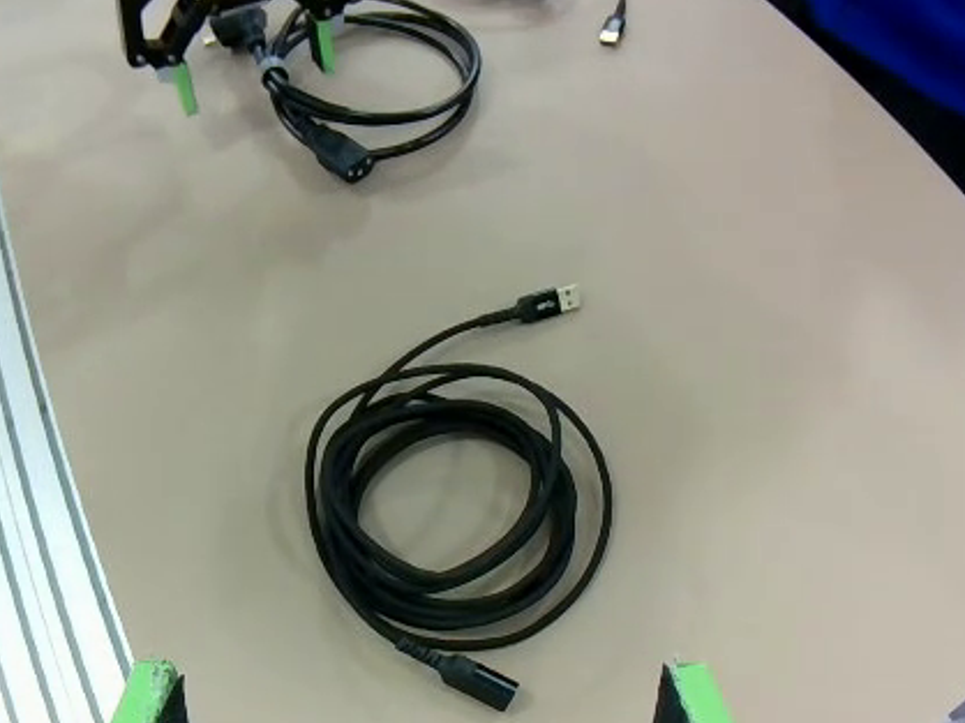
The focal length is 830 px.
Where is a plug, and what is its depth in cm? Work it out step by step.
Position in the image: (465, 673)
Opposite edges: (439, 662), (511, 698)
Span in the image = sqrt((511 - 439)^2 + (698 - 662)^2) = 80 px
Physical span ≈ 3.5 cm
Distance from the camera = focal length * physical span / span in the image = 830 * 3.5 / 80 = 36.3 cm
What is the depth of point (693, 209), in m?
0.46
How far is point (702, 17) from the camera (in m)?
0.54
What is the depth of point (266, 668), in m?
0.37
